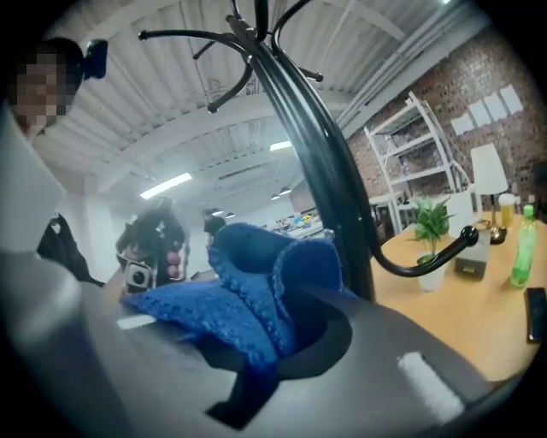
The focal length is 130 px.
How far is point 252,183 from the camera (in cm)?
499.5

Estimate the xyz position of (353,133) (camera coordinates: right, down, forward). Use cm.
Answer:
(185.9, -200.4, 253.0)

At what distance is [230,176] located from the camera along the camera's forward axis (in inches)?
149.75

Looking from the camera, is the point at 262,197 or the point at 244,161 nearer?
the point at 244,161

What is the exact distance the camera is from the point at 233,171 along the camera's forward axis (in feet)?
11.380

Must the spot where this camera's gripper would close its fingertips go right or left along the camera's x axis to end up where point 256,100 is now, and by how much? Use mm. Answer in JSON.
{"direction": "left", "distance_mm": 290}

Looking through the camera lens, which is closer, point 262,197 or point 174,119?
point 174,119

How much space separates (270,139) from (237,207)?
10.047 feet

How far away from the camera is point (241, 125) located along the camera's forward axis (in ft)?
7.190

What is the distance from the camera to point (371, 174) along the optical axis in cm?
255.0

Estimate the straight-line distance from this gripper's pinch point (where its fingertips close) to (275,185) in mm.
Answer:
5472

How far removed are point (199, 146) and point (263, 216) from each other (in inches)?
139.34

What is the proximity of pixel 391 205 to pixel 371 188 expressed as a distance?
3.408 ft

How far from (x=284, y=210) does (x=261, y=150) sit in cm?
273.0

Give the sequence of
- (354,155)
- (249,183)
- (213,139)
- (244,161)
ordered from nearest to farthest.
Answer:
1. (213,139)
2. (354,155)
3. (244,161)
4. (249,183)

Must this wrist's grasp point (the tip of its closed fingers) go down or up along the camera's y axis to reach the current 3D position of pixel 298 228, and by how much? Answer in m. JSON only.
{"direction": "down", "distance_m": 0.183}

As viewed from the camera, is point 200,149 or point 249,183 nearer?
point 200,149

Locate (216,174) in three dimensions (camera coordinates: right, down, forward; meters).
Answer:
(-1.702, -1.195, 3.395)

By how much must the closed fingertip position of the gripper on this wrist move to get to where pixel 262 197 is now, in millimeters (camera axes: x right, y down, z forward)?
(-559, -840, 5228)

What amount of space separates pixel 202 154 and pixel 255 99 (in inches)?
70.49

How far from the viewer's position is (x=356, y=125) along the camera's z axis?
233.5 cm

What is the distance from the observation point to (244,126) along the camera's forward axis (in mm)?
2248

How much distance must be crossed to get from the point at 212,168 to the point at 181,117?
1964 millimetres

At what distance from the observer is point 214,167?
336.3cm

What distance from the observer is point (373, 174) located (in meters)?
2.508

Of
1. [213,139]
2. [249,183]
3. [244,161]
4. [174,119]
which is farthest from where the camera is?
[249,183]

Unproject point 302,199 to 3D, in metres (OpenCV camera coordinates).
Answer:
(1.197, -0.731, 5.709)
